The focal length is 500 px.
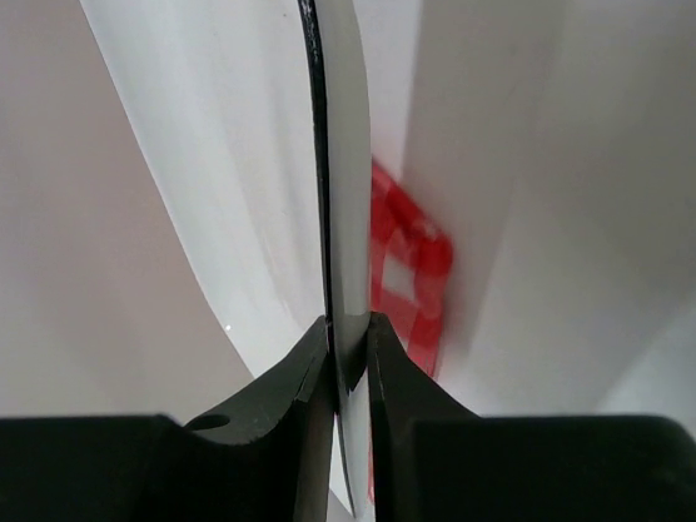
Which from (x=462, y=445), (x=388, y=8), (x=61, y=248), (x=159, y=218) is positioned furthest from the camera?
(x=159, y=218)

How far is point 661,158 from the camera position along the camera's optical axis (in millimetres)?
146

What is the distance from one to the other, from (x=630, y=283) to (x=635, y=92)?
67 millimetres

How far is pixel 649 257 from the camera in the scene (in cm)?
16.2

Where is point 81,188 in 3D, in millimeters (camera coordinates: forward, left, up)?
(519, 274, 75)

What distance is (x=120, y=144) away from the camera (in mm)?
511

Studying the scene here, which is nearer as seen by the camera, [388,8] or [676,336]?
[676,336]

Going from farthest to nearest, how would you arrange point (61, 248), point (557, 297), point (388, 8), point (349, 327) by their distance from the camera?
point (61, 248), point (388, 8), point (557, 297), point (349, 327)

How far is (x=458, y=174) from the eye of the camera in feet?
0.803

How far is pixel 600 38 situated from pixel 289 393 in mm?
143

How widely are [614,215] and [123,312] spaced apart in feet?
2.050

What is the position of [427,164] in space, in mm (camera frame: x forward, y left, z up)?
(267, -43, 52)

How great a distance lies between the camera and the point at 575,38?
15.9 centimetres

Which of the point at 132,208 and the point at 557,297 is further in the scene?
the point at 132,208

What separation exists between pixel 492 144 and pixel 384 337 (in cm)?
12.8

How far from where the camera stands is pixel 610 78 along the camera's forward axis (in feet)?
0.498

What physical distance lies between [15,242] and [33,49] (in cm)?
20.1

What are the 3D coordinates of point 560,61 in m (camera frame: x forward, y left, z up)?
(0.167, -0.073, 0.069)

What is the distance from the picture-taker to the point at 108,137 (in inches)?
19.67

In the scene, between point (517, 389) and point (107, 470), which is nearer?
point (107, 470)

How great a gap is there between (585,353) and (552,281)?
0.112 feet

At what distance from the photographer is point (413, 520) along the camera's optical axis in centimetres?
3.0

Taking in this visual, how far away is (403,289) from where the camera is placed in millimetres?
296
